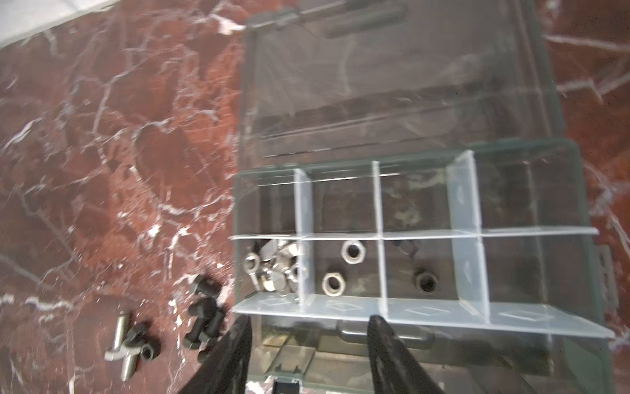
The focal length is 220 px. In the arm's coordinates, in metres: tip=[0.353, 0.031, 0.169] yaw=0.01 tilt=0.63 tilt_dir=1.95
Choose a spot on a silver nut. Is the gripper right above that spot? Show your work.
Silver nut: at (353, 249)
Where the gripper would land: (345, 263)
Offset right in the picture ~ 0.009 m
Offset up in the picture ~ 0.015 m
Picture right, in the arm's axes = (cos(yaw), sin(yaw)) = (cos(0.01), sin(0.01)) = (1.000, 0.010)
Picture up, in the arm's axes = (-sin(yaw), cos(yaw)) = (-0.010, 1.000)
Move = offset right * picture right + offset up * picture up = 0.009 * (1.000, 0.010) + 0.015 * (-0.010, 1.000) = (0.009, 0.015) m
Goal = tip + move = (0.353, 0.031) + (0.009, 0.015) = (0.362, 0.046) m
Distance to move = sqrt(0.009**2 + 0.015**2) = 0.017 m
Lined up (within 0.02 m)? 0.017 < 0.02, so yes
